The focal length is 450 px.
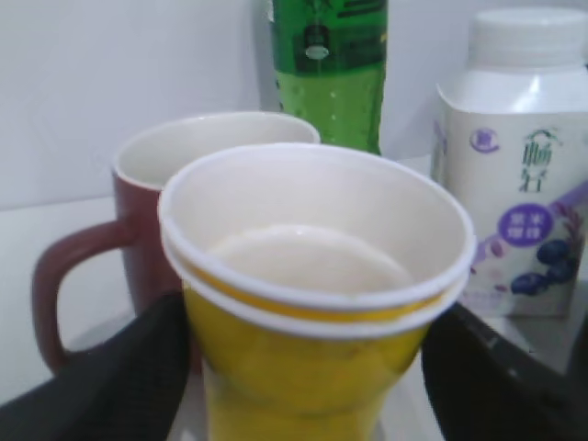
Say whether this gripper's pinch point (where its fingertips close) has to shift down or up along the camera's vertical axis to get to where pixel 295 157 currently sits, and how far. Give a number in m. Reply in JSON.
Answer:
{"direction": "up", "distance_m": 0.045}

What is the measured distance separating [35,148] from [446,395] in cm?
30.9

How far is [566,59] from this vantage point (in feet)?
0.507

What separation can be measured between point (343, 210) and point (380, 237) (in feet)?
0.042

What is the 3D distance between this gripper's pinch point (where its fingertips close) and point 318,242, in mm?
23

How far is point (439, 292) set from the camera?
87mm

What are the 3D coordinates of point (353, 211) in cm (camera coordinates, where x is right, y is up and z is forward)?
(1.6, -0.2, 12.5)

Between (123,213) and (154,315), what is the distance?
0.215 ft

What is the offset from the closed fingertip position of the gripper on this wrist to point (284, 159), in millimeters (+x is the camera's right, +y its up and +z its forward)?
(-5, 44, 2)

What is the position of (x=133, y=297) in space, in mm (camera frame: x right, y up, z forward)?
(-62, -36, 177)

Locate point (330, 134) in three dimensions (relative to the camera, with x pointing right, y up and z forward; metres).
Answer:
(0.019, 0.036, 0.232)

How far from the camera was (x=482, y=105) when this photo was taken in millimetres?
160

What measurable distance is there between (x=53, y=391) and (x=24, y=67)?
0.902 ft

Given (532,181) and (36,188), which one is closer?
(532,181)

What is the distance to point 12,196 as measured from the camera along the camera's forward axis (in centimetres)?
32.5

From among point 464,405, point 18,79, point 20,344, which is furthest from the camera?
point 18,79

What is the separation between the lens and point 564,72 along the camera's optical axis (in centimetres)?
15.5

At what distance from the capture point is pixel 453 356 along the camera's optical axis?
9.9cm

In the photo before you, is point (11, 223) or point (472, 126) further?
point (11, 223)

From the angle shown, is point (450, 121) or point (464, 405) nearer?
point (464, 405)

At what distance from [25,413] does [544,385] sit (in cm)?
8.2

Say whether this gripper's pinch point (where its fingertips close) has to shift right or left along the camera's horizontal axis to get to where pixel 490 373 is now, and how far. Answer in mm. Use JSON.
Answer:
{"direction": "right", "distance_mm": 34}

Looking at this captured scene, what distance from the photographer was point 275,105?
12.72 inches

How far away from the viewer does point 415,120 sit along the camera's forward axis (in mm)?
345

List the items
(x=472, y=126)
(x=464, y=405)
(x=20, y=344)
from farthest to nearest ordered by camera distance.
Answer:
(x=20, y=344) → (x=472, y=126) → (x=464, y=405)

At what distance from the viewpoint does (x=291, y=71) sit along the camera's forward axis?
22.2 centimetres

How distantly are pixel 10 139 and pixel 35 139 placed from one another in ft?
0.051
